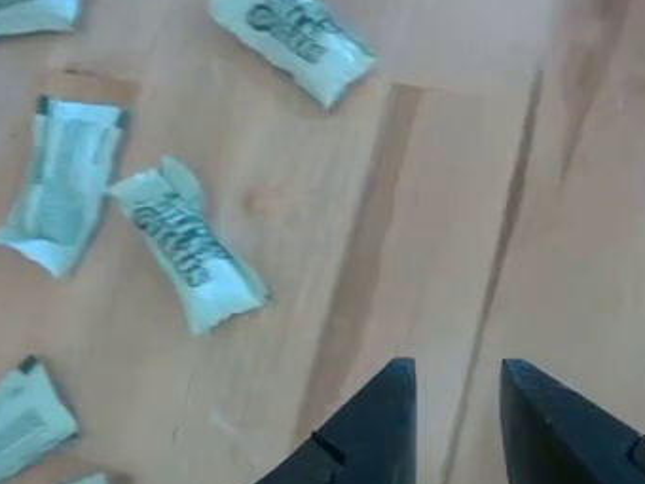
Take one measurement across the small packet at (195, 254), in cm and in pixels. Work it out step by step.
Physical size ≈ 5.1 cm
Edges: (147, 172), (231, 314)
Size in pixels = √((231 − 147)² + (314 − 172)²) = 165 px
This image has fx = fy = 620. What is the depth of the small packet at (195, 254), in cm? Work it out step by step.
Depth = focal length × physical size / size in pixels = 620 × 5.1 / 165 = 19.2 cm
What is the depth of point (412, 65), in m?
0.193
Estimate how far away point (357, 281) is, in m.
0.180
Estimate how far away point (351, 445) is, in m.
0.074
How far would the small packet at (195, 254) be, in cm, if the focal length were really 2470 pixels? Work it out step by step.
Depth = focal length × physical size / size in pixels = 2470 × 5.1 / 165 = 76.3 cm
